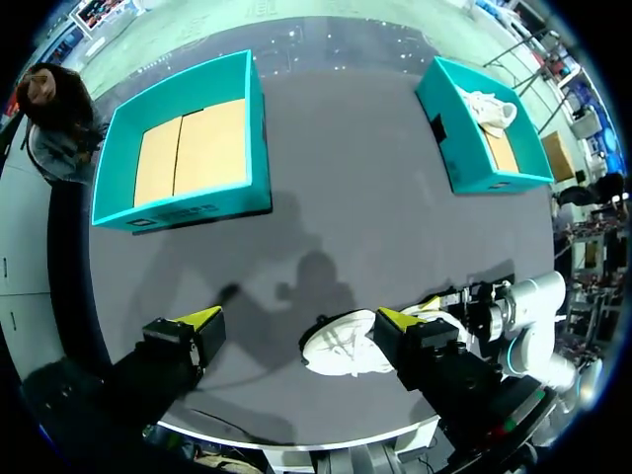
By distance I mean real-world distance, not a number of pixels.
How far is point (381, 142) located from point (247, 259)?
0.361 metres

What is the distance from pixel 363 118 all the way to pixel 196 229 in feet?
1.399

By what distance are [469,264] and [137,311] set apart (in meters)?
0.809

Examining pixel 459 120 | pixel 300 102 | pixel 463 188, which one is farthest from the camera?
pixel 300 102

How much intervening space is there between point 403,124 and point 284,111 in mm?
270

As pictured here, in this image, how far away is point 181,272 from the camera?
37.6cm

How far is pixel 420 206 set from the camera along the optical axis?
1.254 ft

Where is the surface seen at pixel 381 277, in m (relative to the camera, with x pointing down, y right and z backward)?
(0.079, 0.137, -0.373)

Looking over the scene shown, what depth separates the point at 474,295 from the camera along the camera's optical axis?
36.6 cm

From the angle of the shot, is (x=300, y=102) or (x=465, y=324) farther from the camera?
(x=300, y=102)

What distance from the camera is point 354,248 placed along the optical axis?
378 mm

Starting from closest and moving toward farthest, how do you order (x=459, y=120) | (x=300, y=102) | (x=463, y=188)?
(x=459, y=120) < (x=463, y=188) < (x=300, y=102)

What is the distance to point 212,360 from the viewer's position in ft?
1.189

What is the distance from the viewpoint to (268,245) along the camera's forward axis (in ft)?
1.244

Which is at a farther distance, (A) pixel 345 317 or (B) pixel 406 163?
(B) pixel 406 163

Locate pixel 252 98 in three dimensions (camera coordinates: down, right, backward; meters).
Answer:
(-0.225, -0.092, -0.278)

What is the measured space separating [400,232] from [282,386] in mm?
401

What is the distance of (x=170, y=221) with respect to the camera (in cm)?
34.9

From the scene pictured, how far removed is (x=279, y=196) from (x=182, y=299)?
0.989 ft

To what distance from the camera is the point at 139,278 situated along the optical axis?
375mm

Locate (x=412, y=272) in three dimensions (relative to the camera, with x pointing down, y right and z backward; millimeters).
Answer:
(70, 204, -373)

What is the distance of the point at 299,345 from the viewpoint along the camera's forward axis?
0.366 meters
